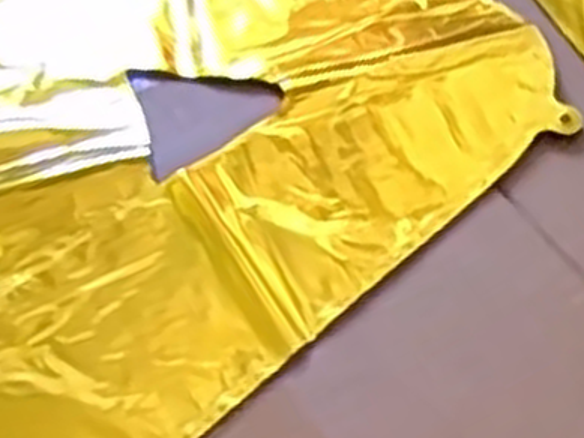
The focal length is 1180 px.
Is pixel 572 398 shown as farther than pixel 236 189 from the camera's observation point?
No

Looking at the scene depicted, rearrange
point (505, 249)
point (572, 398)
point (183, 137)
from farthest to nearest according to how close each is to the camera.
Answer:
1. point (183, 137)
2. point (505, 249)
3. point (572, 398)

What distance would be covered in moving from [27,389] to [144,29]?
0.20 m

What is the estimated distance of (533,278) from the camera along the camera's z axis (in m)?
0.49

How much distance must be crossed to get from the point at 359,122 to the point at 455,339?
124 millimetres

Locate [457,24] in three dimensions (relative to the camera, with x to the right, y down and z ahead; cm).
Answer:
(8.2, -9.6, 58.1)

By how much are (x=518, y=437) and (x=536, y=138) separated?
151mm

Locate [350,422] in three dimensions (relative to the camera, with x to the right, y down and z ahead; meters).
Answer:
(0.023, 0.079, 0.459)

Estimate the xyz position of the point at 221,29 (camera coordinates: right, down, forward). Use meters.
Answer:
(-0.035, -0.096, 0.600)

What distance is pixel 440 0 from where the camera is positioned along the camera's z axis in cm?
59.2

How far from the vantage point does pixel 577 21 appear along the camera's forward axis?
1.926ft

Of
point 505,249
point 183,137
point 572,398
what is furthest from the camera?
point 183,137

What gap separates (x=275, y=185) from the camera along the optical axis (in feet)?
1.74

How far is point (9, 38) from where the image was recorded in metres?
0.61

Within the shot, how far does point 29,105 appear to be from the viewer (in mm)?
572

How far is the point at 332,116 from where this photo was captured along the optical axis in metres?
0.56

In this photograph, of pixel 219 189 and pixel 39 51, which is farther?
pixel 39 51

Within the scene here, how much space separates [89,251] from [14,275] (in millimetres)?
33

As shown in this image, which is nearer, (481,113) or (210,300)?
(210,300)

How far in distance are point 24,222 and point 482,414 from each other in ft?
0.70

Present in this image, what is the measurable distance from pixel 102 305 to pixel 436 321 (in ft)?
0.46

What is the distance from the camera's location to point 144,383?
18.84 inches

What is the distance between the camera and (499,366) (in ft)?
1.54
